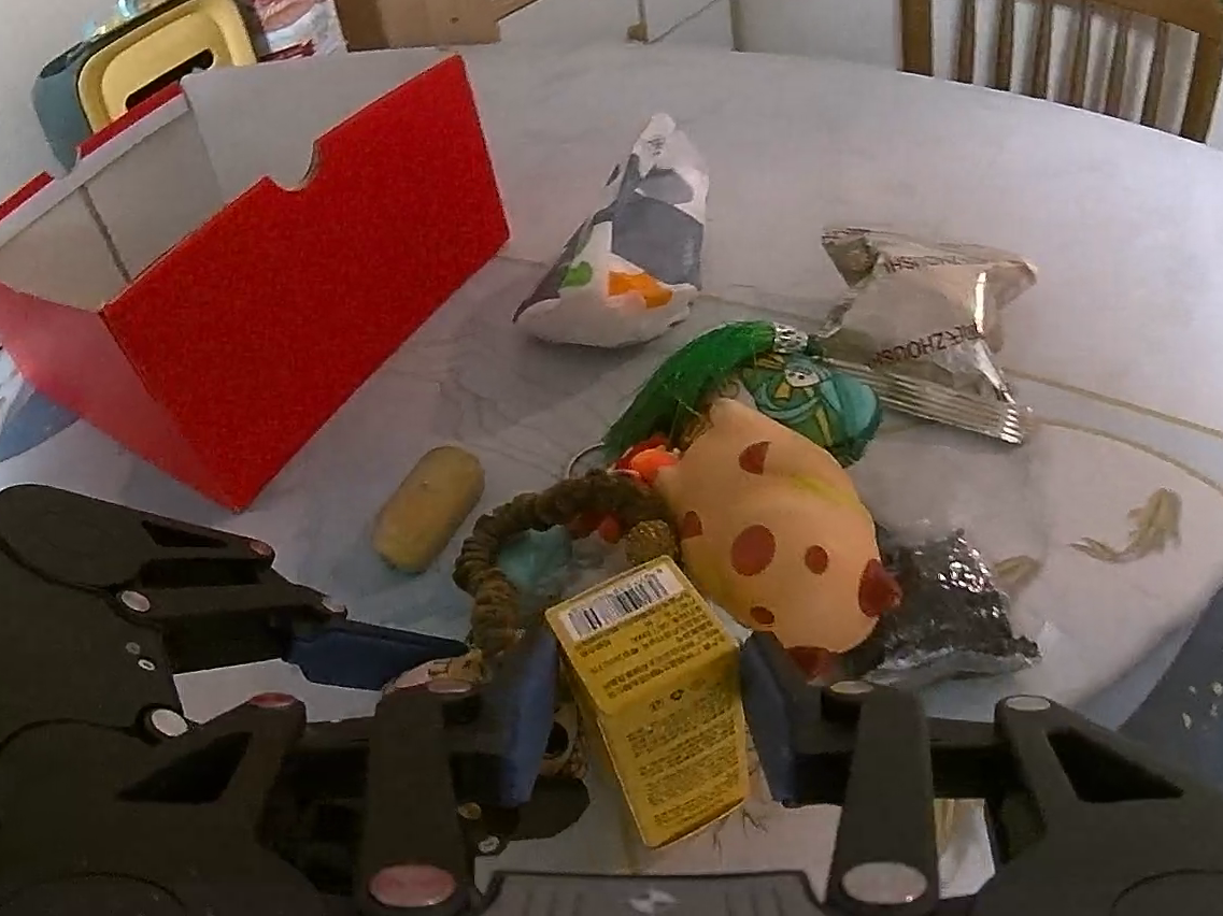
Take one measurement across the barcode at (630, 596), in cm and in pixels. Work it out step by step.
True size: about 1.9 cm
Edges: (569, 628), (672, 575)
Size in the image = sqrt((672 - 569)^2 + (628 - 575)^2) = 116 px
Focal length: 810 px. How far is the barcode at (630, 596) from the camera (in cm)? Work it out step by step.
Distance = focal length * true size / size in the image = 810 * 1.9 / 116 = 13.3 cm
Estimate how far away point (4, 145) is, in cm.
55.8
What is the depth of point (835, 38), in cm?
109.5
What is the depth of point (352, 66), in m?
0.38
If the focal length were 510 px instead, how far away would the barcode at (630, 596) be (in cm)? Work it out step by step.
Distance = focal length * true size / size in the image = 510 * 1.9 / 116 = 8.4 cm
